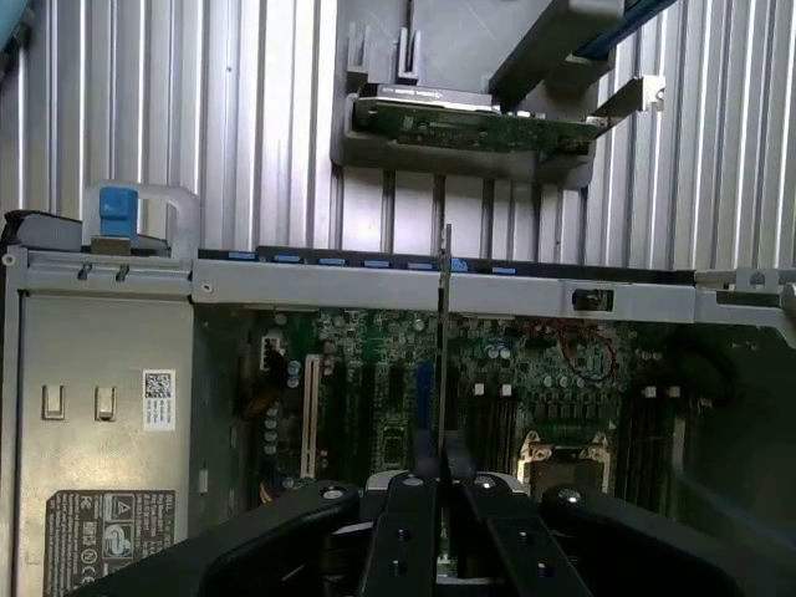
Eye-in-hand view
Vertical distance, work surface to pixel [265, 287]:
17 centimeters
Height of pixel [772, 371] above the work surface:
11 centimeters
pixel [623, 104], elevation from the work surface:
11 centimeters
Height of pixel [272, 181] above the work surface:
0 centimeters
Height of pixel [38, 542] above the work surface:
16 centimeters
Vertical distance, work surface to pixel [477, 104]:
8 centimeters
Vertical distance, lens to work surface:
38 centimeters
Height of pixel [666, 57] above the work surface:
0 centimeters
